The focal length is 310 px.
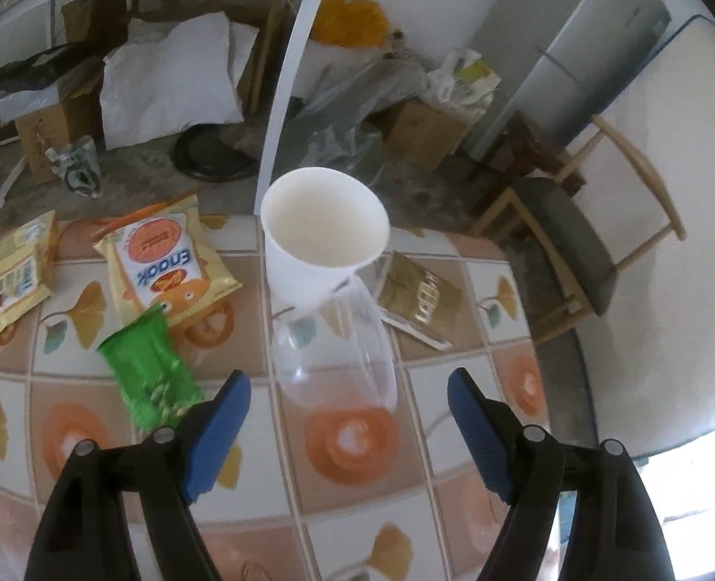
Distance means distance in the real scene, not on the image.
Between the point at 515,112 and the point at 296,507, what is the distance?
57.84 inches

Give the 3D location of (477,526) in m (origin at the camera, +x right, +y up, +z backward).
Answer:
(0.100, -0.193, -0.182)

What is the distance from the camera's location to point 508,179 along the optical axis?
104.7 centimetres

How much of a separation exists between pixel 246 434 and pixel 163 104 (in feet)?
3.73

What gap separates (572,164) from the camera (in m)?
0.74

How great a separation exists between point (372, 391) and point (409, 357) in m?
0.04

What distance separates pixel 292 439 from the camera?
180 millimetres

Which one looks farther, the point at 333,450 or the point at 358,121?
the point at 358,121

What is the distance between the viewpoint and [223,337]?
19.7 cm

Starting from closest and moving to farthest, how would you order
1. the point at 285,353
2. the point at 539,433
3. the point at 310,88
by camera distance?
the point at 539,433, the point at 285,353, the point at 310,88

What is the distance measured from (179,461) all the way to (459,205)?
1334 millimetres

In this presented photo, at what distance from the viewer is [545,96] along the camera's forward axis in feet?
3.46

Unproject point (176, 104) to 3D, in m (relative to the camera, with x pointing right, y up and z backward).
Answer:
(-0.640, 0.670, -0.804)

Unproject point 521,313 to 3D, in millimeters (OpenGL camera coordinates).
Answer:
(191, -26, -321)

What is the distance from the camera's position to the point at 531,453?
0.06 metres

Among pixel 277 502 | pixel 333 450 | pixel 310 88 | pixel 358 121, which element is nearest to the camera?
pixel 277 502

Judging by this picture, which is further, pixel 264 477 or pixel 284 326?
pixel 284 326

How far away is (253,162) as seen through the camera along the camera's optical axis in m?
0.93

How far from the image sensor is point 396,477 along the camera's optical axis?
0.19 m

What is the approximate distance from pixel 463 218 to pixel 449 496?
1.16 meters

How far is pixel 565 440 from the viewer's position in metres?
0.85

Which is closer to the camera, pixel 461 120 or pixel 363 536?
pixel 363 536

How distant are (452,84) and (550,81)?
549 mm
